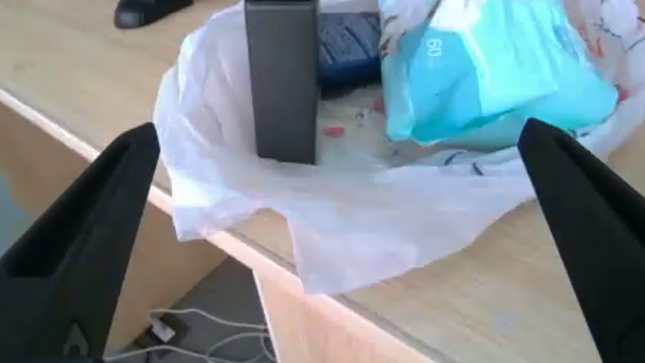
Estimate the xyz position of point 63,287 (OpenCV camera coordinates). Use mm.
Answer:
(-41, 17, 73)

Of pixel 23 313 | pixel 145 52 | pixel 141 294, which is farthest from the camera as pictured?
pixel 141 294

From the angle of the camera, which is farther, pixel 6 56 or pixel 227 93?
pixel 6 56

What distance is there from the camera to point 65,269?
0.247ft

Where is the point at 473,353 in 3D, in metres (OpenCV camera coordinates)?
(0.064, 0.073, 0.203)

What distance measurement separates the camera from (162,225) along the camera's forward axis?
1.262m

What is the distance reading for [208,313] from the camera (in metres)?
1.403

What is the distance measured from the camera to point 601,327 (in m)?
0.091

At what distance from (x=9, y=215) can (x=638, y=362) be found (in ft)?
7.023

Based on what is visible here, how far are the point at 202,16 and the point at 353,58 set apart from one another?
25.7 cm

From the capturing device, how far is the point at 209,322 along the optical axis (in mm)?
1386

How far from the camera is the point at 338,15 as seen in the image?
0.353 meters

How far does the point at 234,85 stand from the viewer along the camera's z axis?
0.889ft

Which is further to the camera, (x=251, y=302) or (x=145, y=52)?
(x=251, y=302)

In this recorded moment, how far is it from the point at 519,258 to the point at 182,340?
4.295ft

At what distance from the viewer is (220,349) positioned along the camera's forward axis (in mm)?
1328

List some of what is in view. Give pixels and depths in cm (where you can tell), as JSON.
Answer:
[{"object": "dark grey pump bottle", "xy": [280, 42], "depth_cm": 18.9}, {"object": "white plastic shopping bag", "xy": [280, 208]}, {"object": "teal-and-white soft pack", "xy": [498, 42]}]

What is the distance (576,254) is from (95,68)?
1.419ft
